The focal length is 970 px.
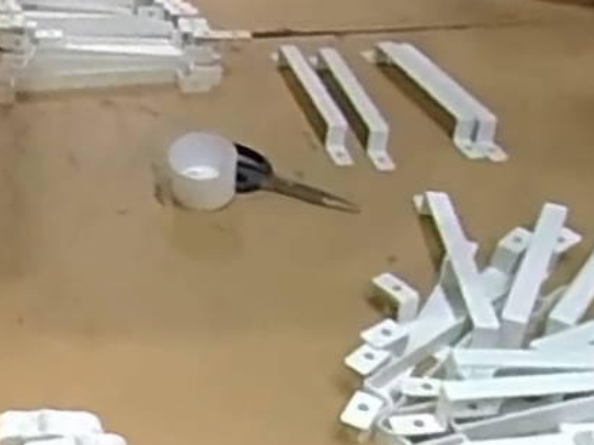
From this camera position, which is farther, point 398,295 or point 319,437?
point 398,295

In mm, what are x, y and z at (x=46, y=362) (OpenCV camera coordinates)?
(-203, 114, 767)

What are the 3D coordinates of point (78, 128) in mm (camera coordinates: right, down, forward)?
(-243, -106, 1068)

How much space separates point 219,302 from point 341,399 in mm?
173

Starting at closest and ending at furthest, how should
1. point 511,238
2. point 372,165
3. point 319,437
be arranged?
point 319,437 < point 511,238 < point 372,165

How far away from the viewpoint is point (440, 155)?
1125 mm

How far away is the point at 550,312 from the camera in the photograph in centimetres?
83.9

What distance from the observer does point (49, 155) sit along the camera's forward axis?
103.7 centimetres

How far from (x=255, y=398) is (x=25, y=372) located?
18.6cm

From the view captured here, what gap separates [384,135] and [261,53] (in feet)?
0.82

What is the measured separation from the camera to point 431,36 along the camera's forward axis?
1390 millimetres

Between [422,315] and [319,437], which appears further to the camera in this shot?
[422,315]

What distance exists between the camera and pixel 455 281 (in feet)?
2.95

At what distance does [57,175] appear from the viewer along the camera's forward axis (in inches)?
40.30

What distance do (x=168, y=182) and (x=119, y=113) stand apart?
0.625ft

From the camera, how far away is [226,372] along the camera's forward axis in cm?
79.7

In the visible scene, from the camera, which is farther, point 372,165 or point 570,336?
point 372,165

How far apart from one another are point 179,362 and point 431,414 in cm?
20.9

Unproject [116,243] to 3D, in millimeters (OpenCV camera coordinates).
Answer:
(-178, 21, 952)

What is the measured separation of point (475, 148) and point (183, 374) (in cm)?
49.4

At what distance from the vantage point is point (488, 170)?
1116mm

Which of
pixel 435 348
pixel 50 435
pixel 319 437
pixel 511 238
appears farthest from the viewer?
pixel 511 238

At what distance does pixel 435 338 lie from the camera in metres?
0.82
